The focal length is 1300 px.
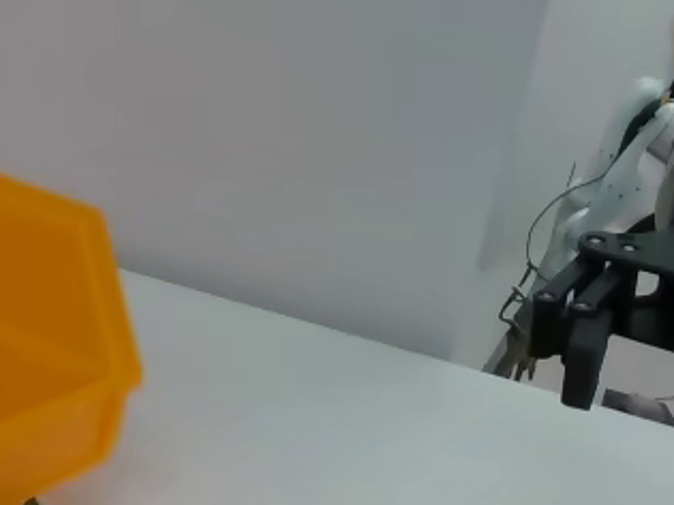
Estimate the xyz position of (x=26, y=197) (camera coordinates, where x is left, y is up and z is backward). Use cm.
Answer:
(12.4, 2.2, -51.6)

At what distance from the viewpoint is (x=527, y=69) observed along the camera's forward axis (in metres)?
0.814

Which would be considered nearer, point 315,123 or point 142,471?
point 142,471

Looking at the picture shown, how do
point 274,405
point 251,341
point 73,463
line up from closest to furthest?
point 73,463 < point 274,405 < point 251,341

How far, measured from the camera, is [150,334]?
29.58 inches

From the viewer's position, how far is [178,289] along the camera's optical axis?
0.844 meters

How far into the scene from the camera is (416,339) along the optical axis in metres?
0.850

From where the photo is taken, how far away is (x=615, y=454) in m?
0.741

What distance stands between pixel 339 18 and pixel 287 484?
0.335 m

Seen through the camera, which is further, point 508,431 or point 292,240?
point 292,240

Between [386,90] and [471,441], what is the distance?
23.7cm

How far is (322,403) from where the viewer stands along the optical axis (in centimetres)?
71.1

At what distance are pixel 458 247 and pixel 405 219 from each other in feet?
0.125

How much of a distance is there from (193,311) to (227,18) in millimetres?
188

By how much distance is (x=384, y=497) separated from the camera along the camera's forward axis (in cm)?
61.4

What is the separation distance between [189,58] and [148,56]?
0.089 feet

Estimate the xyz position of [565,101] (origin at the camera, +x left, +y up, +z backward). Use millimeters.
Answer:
(-449, 297, -2594)

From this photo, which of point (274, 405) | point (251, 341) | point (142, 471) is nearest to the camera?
point (142, 471)

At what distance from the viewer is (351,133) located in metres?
0.830

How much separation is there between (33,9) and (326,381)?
318 millimetres

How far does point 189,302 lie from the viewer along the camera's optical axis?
0.827 meters

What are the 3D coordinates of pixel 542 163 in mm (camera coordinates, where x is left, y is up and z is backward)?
(-408, 178, -2627)

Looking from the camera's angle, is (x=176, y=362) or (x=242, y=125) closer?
(x=176, y=362)
